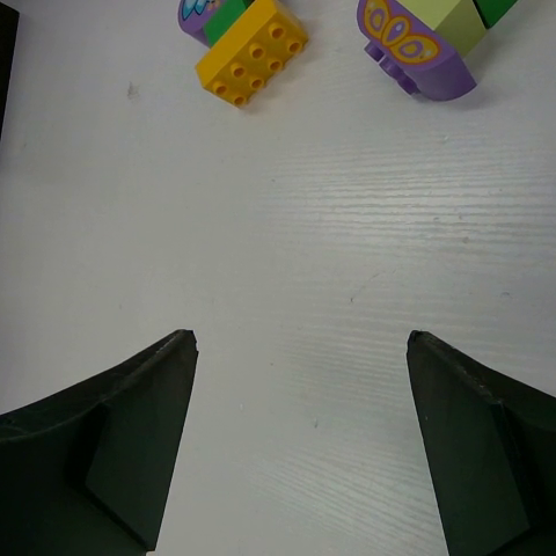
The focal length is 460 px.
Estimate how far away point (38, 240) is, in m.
0.446
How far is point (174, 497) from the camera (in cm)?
29.7
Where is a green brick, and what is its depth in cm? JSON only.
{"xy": [219, 26], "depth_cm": 27.2}
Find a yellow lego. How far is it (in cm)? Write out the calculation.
Pixel: (265, 37)
Endpoints: (228, 30), (272, 74)
Apparent size = √((272 - 228)² + (74 - 30)²) = 62 px
Real size ≈ 3.5 cm
Depth = focal length × real size / apparent size = 460 × 3.5 / 62 = 26.0 cm
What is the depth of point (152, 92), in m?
0.358
